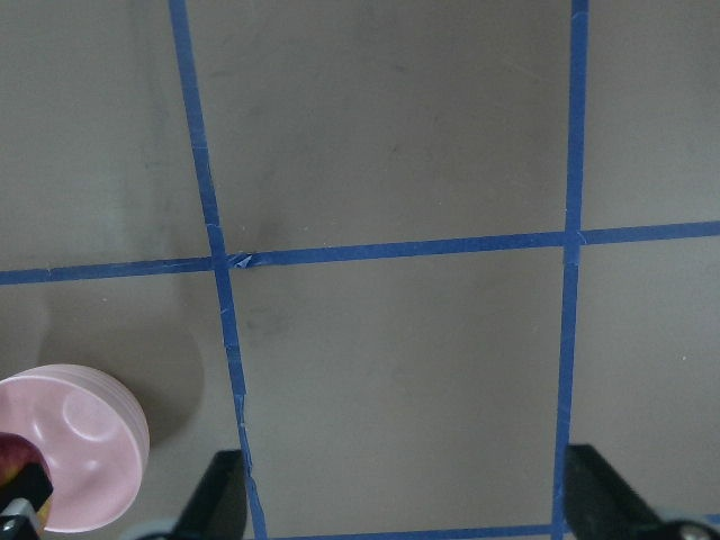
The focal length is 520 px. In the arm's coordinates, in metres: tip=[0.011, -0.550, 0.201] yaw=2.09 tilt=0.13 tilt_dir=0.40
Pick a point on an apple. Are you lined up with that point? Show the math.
Apple: at (18, 452)
Going straight down, the gripper lands at: (386, 290)
Gap right in the picture ≈ -0.207 m
Gap up in the picture ≈ -0.065 m
Picture right, in the arm's axes = (cos(yaw), sin(yaw)) = (cos(2.09), sin(2.09)) = (-0.496, 0.868)
Picture up, in the arm's axes = (-sin(yaw), cos(yaw)) = (-0.868, -0.496)
Move = gap right × picture right + gap up × picture up = -0.207 × (-0.496, 0.868) + (-0.065) × (-0.868, -0.496) = (0.159, -0.147) m
Goal = tip + move = (0.011, -0.550) + (0.159, -0.147) = (0.170, -0.697) m
Length of the move = √(0.159² + (-0.147)²) = 0.217 m
Lined up (within 0.02 m)? 0.217 ≥ 0.02, so no
